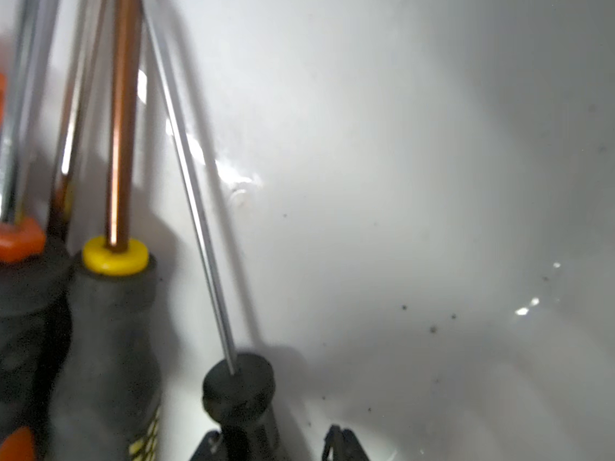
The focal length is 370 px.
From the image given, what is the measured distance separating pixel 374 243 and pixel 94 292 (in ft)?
0.199

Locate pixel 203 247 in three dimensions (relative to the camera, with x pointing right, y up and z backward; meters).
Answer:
(-0.024, -0.004, -0.082)

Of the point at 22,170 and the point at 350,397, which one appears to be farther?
the point at 350,397

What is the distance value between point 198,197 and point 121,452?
0.198 feet

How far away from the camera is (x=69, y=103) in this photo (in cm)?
6.8

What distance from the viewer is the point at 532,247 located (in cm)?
8.4

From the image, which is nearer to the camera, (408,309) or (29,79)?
(29,79)

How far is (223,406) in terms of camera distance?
0.281 ft

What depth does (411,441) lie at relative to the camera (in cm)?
10.6

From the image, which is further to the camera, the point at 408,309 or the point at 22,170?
the point at 408,309

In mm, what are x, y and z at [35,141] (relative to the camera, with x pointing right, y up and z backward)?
(-51, 15, -64)

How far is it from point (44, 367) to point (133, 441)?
2.6 centimetres

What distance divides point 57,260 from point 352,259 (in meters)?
0.062

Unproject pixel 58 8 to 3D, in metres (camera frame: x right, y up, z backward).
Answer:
(-0.043, 0.036, -0.061)

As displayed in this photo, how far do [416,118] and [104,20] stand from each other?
62 mm

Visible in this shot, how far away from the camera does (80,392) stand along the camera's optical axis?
0.250 feet

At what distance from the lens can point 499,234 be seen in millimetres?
83

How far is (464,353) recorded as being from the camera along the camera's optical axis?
0.308 feet

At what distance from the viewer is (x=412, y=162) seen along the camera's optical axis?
0.077m

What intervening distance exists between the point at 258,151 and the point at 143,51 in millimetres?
28

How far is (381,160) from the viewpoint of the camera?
0.253ft
